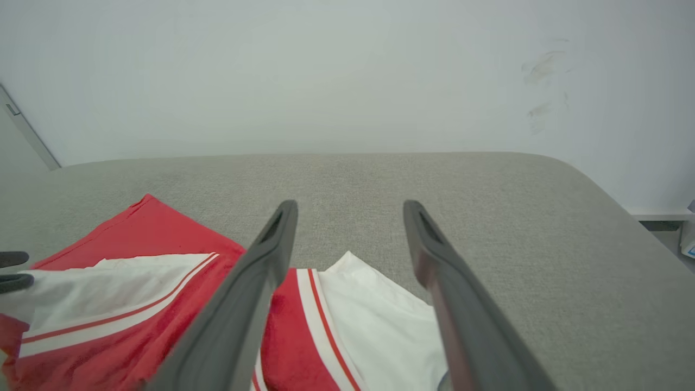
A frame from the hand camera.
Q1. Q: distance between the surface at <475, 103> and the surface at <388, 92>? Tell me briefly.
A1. Roughly 7.7 in in a straight line.

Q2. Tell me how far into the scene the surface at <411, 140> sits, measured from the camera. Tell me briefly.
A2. About 25.7 in from the camera.

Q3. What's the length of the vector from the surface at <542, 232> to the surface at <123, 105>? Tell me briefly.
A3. Best guess: 37.1 in.

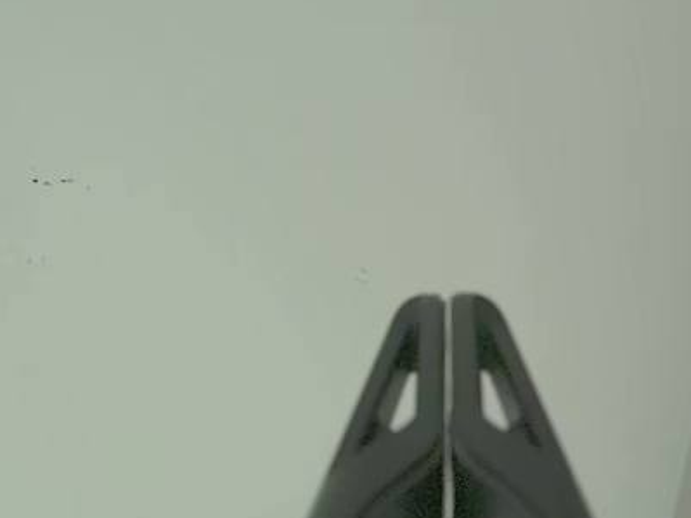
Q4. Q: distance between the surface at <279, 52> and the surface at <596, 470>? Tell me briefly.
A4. Roughly 19.7 in in a straight line.

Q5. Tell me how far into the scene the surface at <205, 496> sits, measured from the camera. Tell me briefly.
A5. About 34.3 in from the camera.

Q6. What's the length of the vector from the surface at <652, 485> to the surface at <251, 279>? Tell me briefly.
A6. Best guess: 17.8 in.

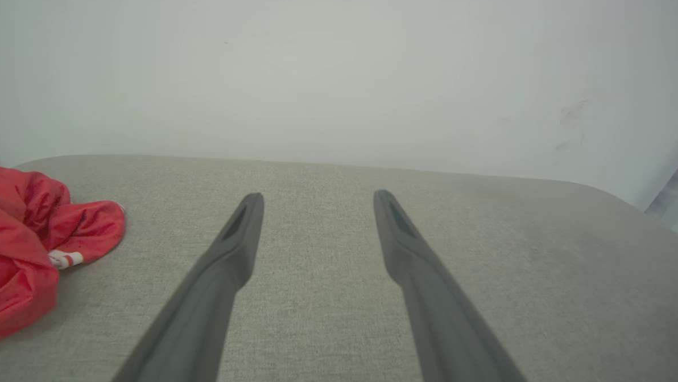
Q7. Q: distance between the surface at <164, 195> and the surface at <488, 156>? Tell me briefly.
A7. Roughly 28.5 in in a straight line.

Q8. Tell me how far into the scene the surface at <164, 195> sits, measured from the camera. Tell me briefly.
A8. About 13.0 in from the camera.

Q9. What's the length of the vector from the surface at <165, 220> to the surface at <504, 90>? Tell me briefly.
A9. Best guess: 27.9 in.

